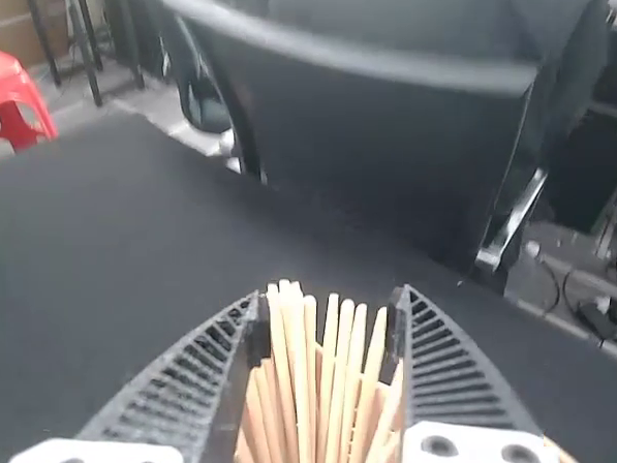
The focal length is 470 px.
The vector from the surface at [98, 153] to the surface at [24, 341] has a length of 9.5 inches.
In camera coordinates, the surface at [81, 193] has a depth of 19.3 inches.
The surface at [162, 146] has a depth from the camera of 21.8 inches.
Of the pair the surface at [219, 285] and the surface at [140, 436], the one farther out is the surface at [219, 285].
Relative to the camera, the surface at [24, 341] sits at a depth of 14.7 inches.
The surface at [119, 265] is at a depth of 16.9 inches.
